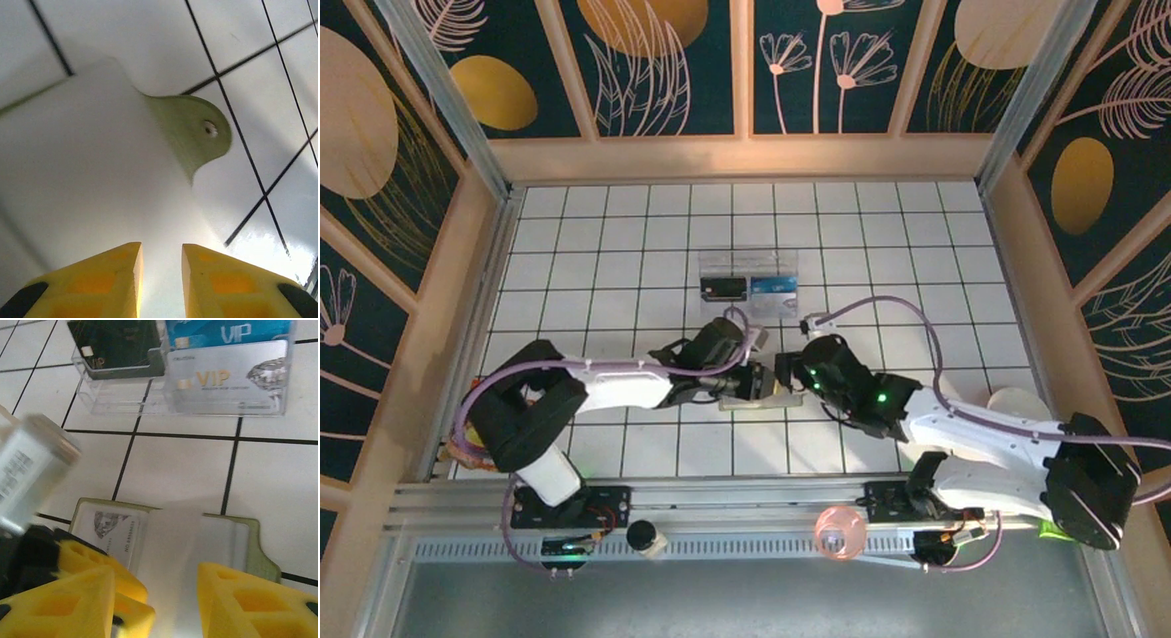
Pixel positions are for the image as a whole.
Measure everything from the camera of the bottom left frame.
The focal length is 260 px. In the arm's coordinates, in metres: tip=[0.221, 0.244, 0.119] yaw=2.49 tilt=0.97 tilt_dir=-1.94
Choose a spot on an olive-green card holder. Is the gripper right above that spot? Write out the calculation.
Olive-green card holder: pixel (255, 560)
Spot straight below the gripper: (212, 591)
Error right in the picture ≈ 0.032 m
Error up in the picture ≈ 0.019 m
Picture right, in the arm's axes = (cos(yaw), sin(yaw)) = (cos(2.49), sin(2.49)) = (-0.795, 0.606)
Picture up, in the arm's axes = (-sin(yaw), cos(yaw)) = (-0.606, -0.795)
Move = error right × picture right + error up × picture up = 0.032 × (-0.795, 0.606) + 0.019 × (-0.606, -0.795) = (-0.037, 0.004) m
Target = tip + move = (0.221, 0.244) + (-0.037, 0.004) = (0.184, 0.248) m
Distance to move = √((-0.037)² + 0.004²) = 0.037 m
Lined up (within 0.02 m)? 0.037 ≥ 0.02, so no
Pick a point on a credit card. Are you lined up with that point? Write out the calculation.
Credit card: pixel (110, 527)
Spot straight below the gripper: (212, 591)
Error right in the picture ≈ -0.078 m
Error up in the picture ≈ 0.054 m
Picture right, in the arm's axes = (cos(yaw), sin(yaw)) = (cos(2.49), sin(2.49)) = (-0.795, 0.606)
Picture up, in the arm's axes = (-sin(yaw), cos(yaw)) = (-0.606, -0.795)
Move = error right × picture right + error up × picture up = -0.078 × (-0.795, 0.606) + 0.054 × (-0.606, -0.795) = (0.029, -0.090) m
Target = tip + move = (0.221, 0.244) + (0.029, -0.090) = (0.250, 0.154) m
Distance to move = √(0.029² + (-0.090)²) = 0.095 m
Lined up (within 0.02 m)? 0.095 ≥ 0.02, so no
